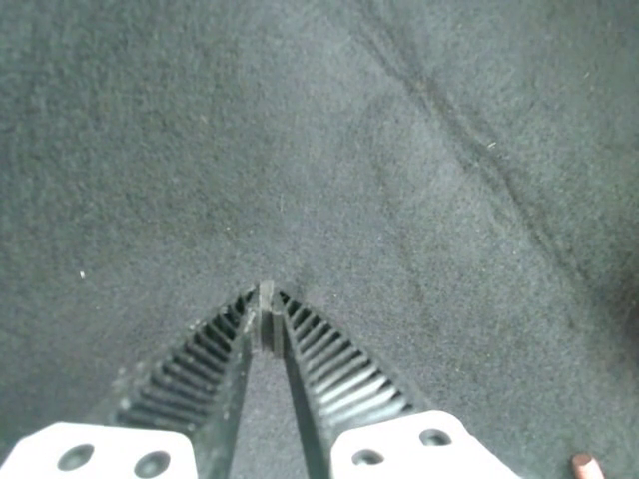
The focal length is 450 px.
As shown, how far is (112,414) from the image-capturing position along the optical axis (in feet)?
0.260

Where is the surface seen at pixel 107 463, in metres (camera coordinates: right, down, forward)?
(-0.030, 0.034, 0.068)

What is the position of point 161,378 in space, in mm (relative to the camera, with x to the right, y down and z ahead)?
(-28, 28, 88)

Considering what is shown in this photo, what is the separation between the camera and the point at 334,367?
0.093 m

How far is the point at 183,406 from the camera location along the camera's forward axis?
84 millimetres

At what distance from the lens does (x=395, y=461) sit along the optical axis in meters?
0.072

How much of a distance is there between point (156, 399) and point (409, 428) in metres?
0.046

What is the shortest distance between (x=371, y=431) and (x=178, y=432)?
34 millimetres

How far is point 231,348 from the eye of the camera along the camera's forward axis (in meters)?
0.098

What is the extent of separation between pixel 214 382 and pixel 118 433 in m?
0.020

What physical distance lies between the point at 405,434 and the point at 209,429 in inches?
1.35

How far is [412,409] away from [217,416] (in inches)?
1.44

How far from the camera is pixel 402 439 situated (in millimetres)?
76

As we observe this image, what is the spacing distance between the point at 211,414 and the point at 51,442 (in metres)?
0.026

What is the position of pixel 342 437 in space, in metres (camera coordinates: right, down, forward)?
(0.006, 0.034, 0.076)

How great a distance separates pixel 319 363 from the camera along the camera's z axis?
93 millimetres

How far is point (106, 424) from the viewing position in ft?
0.253

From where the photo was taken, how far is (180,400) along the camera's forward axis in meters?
0.085
